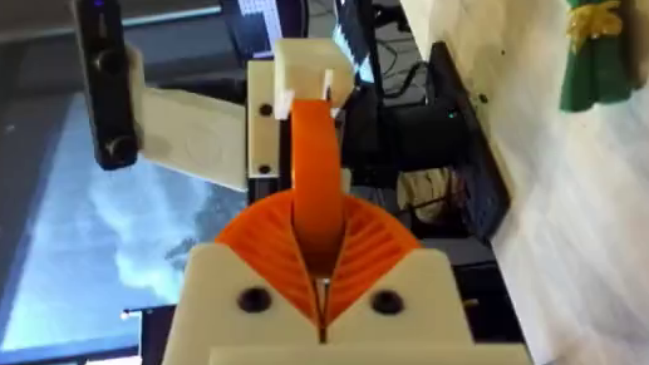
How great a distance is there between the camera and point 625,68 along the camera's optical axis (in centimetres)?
21.4

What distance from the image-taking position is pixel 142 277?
208.3cm

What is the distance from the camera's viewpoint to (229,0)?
5.512ft

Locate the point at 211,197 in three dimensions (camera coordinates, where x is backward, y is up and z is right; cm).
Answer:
(-225.8, -7.4, -56.0)

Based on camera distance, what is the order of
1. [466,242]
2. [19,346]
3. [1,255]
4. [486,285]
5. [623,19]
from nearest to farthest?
[623,19] → [486,285] → [466,242] → [19,346] → [1,255]

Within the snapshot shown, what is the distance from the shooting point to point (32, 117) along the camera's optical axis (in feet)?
8.106

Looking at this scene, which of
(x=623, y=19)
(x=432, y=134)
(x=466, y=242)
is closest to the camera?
(x=623, y=19)

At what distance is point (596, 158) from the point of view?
24.9cm

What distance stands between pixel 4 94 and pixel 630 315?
308.4 cm

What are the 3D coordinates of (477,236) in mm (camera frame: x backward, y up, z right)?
(-416, -48, 137)

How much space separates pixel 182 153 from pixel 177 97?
41 mm

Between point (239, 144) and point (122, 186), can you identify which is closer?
point (239, 144)

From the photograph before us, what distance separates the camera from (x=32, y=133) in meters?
2.427

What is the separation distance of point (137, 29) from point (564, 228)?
288.9cm

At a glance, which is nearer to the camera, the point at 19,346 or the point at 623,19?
the point at 623,19

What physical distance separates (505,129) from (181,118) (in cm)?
24.1

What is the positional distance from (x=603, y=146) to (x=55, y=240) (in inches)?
95.03

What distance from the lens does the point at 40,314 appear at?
2.018 meters

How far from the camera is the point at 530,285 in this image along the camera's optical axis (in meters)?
0.348

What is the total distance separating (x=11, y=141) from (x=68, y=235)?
2.279 ft

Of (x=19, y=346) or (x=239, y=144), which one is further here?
(x=19, y=346)

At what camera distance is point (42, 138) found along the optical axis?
241.4 cm

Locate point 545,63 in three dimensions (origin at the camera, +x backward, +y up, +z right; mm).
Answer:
(-285, 73, 135)
